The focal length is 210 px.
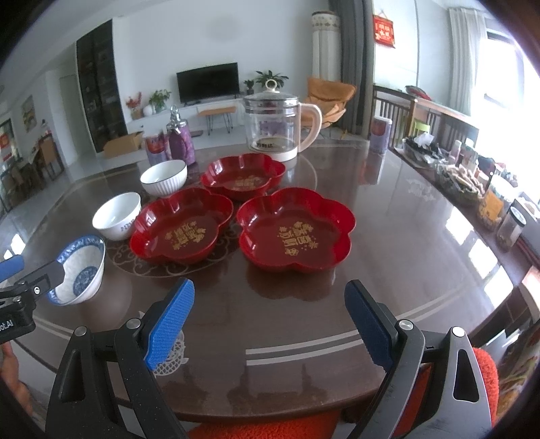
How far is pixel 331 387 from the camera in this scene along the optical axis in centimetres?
16.0

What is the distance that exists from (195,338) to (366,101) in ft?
8.857

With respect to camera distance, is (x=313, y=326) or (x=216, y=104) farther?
(x=216, y=104)

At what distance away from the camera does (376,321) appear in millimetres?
71

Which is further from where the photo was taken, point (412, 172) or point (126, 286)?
point (412, 172)

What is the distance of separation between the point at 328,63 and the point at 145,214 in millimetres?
2790

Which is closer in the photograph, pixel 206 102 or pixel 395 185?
pixel 395 185

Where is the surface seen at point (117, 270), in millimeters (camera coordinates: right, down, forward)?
(-256, 81, 282)

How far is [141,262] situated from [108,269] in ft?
0.249

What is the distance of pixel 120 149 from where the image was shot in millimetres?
2290

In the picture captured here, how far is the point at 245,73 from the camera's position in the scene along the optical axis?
2322mm

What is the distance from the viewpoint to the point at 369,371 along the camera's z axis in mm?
166

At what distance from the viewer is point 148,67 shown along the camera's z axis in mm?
1978

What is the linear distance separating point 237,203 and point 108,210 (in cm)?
28.0

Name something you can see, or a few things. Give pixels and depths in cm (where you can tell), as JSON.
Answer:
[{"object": "purple jar", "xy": [180, 140], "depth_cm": 49.5}, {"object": "glossy brown table", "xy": [387, 209], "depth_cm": 37.8}, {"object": "glass kettle", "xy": [279, 124]}, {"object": "plain white bowl", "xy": [117, 215], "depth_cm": 35.3}, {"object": "blue-and-white patterned bowl", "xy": [80, 266]}]

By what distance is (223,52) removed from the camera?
208.5cm

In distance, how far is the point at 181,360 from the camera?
18.7 cm

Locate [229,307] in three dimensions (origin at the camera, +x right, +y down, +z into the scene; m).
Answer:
(-0.047, 0.105, 0.243)
